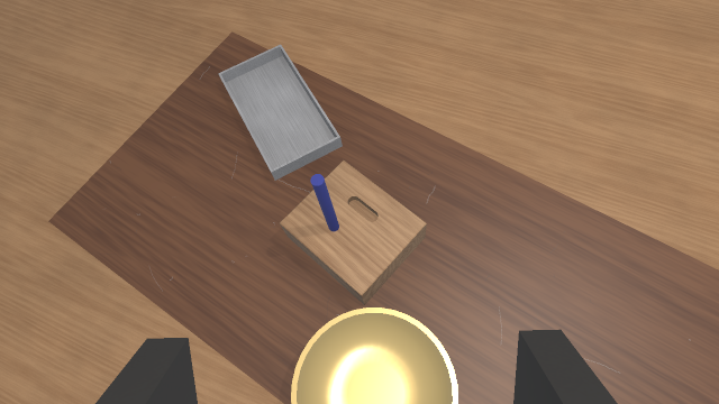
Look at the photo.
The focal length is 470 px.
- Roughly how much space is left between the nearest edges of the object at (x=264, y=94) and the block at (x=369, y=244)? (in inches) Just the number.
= 1.0
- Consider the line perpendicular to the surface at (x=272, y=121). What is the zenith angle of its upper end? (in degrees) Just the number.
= 0
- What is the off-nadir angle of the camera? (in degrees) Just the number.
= 25
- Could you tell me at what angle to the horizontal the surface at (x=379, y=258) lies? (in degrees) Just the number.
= 0
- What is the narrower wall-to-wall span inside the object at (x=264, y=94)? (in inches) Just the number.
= 2.0
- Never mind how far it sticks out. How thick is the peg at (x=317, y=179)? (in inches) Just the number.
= 0.3
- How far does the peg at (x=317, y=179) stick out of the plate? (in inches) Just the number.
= 2.5
